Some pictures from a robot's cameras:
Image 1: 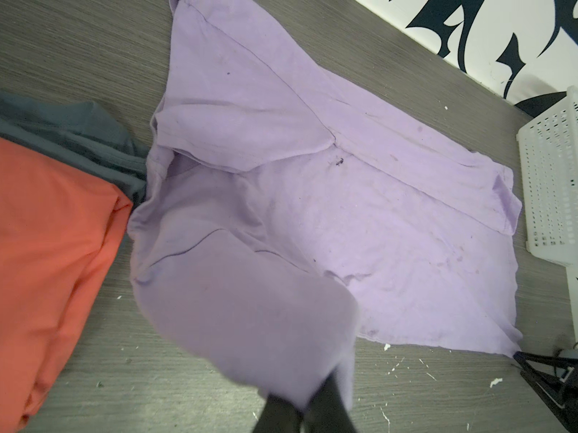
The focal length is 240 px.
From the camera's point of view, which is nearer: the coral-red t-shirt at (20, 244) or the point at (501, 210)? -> Looking at the coral-red t-shirt at (20, 244) and the point at (501, 210), what sits nearer the lens is the coral-red t-shirt at (20, 244).
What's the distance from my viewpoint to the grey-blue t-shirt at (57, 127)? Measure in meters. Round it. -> The range from the camera to the grey-blue t-shirt at (57, 127) is 0.23 m.
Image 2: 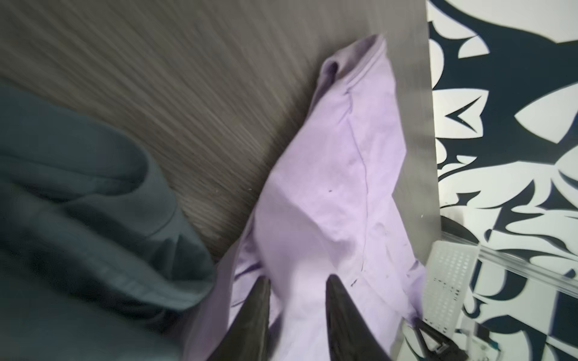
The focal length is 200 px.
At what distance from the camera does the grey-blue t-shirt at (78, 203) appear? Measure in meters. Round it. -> From the lens, the grey-blue t-shirt at (78, 203) is about 0.08 m away.
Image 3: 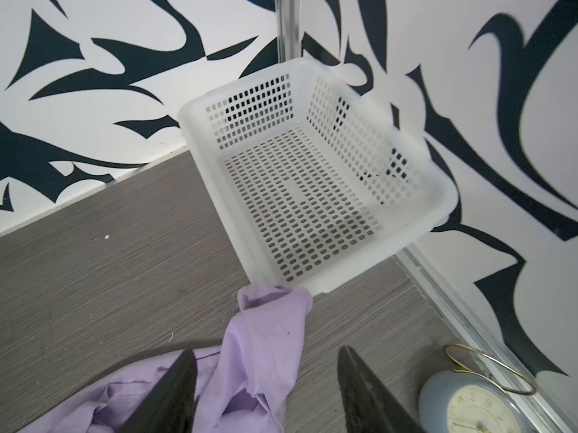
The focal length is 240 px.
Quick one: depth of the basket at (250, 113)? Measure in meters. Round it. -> The picture puts the basket at (250, 113) at a depth of 0.45 m.
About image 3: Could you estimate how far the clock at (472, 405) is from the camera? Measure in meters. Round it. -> The distance between the lens and the clock at (472, 405) is 0.24 m.
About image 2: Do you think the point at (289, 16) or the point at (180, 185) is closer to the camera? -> Measured from the camera, the closer of the point at (289, 16) and the point at (180, 185) is the point at (180, 185).
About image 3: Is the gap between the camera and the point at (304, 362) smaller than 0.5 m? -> Yes.
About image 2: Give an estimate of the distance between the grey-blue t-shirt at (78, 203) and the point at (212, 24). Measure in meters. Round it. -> distance from the grey-blue t-shirt at (78, 203) to the point at (212, 24) is roughly 0.09 m
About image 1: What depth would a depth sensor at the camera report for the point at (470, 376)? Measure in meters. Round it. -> The point at (470, 376) has a depth from the camera of 0.37 m.
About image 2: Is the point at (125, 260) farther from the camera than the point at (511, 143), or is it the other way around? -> Between the point at (125, 260) and the point at (511, 143), the object deeper in the scene is the point at (511, 143).
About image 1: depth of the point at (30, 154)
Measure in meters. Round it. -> The camera's distance to the point at (30, 154) comes out to 0.18 m.
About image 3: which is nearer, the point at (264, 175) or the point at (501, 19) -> In the comparison between the point at (264, 175) and the point at (501, 19), the closer to the camera is the point at (501, 19).
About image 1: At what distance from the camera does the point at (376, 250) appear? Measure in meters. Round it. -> The distance between the lens and the point at (376, 250) is 0.34 m.
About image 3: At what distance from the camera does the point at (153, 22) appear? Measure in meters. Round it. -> The camera is separated from the point at (153, 22) by 0.35 m.
